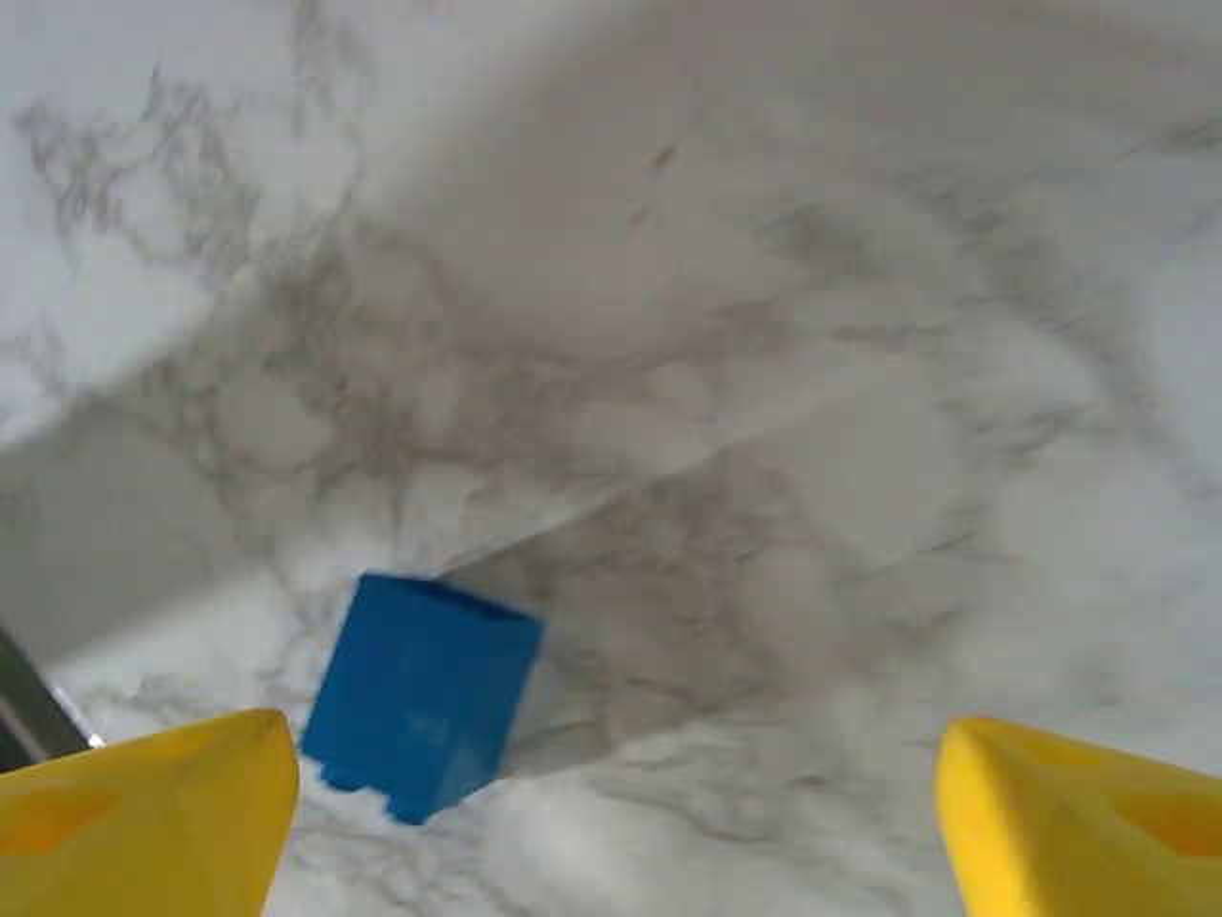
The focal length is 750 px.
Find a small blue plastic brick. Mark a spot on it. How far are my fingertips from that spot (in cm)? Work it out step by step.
Where the fingertips would meet: pixel (615, 754), depth ≈ 9.3 cm
Small blue plastic brick: pixel (417, 698), depth ≈ 14.4 cm
Forward = object depth − fingertip depth = 14.4 − 9.3 = 5.1 cm
Right of the fingertips ≈ -3.8 cm
Down from the fingertips ≈ 0.9 cm
Total distance = √(forward² + right² + down²) = √(5.1² + (-3.8)² + 0.9²) = 6.4 cm
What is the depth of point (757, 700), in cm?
16.0
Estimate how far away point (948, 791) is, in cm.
9.2
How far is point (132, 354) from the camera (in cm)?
21.9
